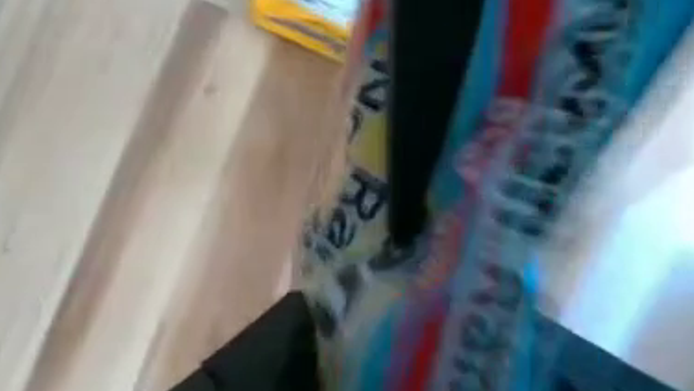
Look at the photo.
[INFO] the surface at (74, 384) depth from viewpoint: 257 mm
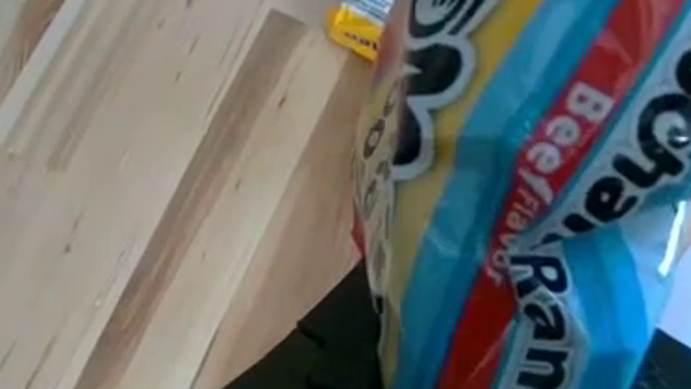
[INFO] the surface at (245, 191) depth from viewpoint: 282 mm
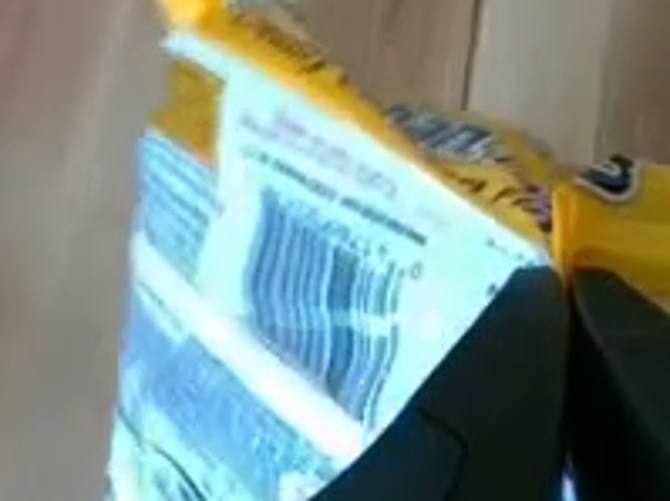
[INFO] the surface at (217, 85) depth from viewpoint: 150 mm
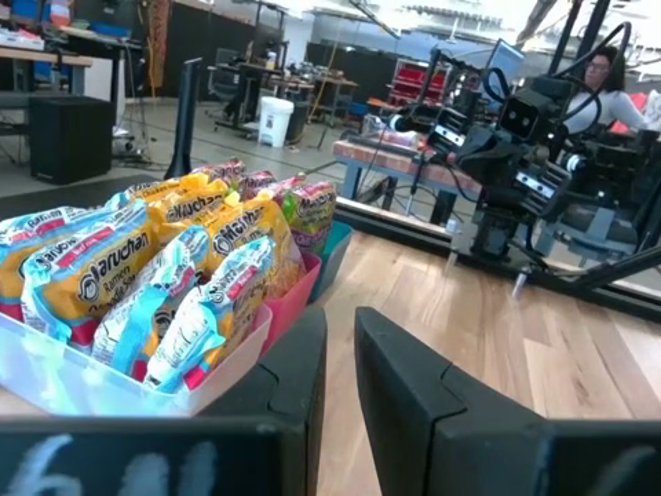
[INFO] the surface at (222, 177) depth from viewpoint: 491 mm
